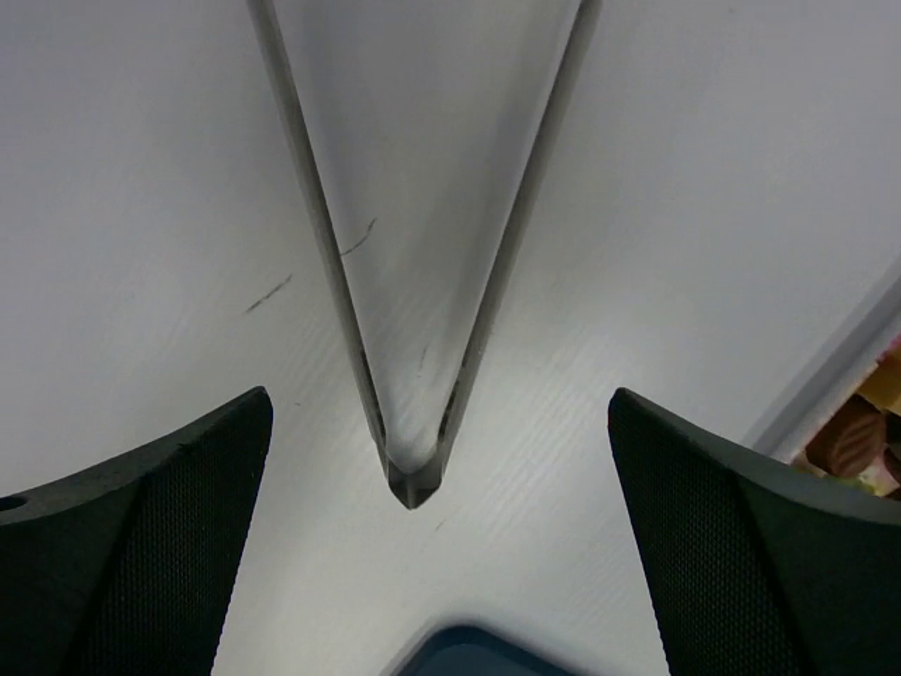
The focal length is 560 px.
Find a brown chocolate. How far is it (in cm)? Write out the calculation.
Position in the image: (849, 442)
Edge pixels: (828, 421), (872, 460)
Apparent span = sqrt((872 - 828)**2 + (460 - 421)**2) = 59 px
Real span ~ 2.5 cm
Distance from the camera = focal length * real span / apparent span = 560 * 2.5 / 59 = 23.7 cm
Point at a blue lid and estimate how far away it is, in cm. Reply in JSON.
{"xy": [458, 651], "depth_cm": 27.1}
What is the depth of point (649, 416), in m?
0.12
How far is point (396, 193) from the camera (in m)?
0.20
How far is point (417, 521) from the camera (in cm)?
24.7
